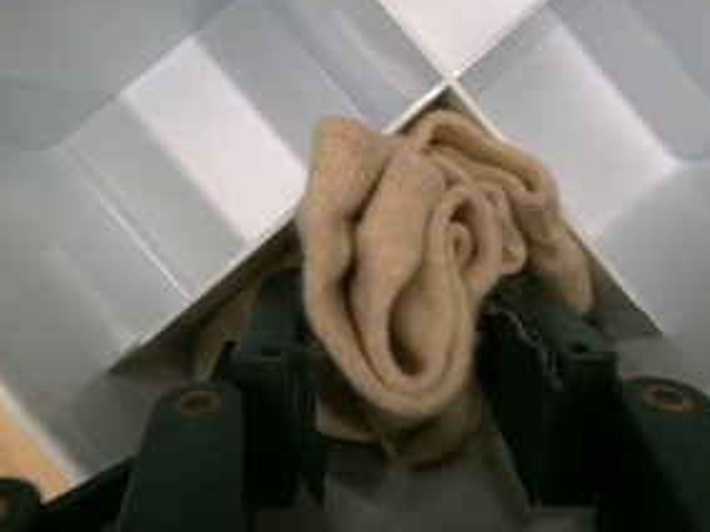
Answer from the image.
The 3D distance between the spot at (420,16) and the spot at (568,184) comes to 6.1 centimeters.
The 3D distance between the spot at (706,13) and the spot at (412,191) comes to 11.6 centimeters.
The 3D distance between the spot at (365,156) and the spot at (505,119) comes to 9.3 centimeters.
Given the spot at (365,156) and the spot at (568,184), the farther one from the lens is the spot at (568,184).
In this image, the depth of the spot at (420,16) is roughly 14.9 centimeters.
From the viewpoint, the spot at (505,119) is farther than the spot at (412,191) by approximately 7.8 centimeters.
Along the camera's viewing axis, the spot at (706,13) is 13.7 centimeters out.
